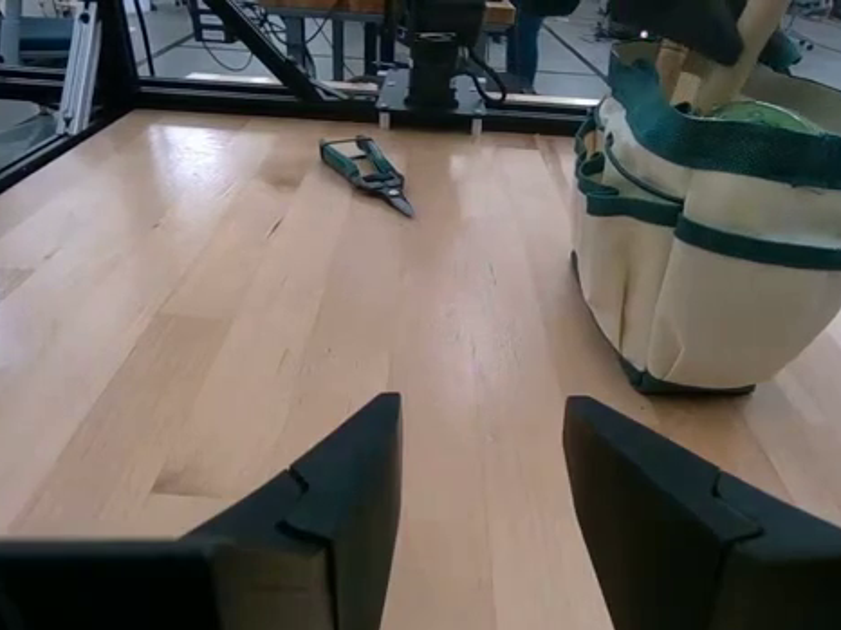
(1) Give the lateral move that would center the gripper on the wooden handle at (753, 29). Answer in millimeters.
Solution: Right 143 mm.
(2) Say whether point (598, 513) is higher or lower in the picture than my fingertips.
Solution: Lower.
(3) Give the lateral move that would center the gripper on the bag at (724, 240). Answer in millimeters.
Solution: Right 111 mm.
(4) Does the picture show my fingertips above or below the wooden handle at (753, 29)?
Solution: Below.
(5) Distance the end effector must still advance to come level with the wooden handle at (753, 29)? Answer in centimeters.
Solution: Approx. 21.8 cm.
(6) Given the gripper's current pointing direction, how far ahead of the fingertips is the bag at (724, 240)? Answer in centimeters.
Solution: Approx. 14.7 cm.
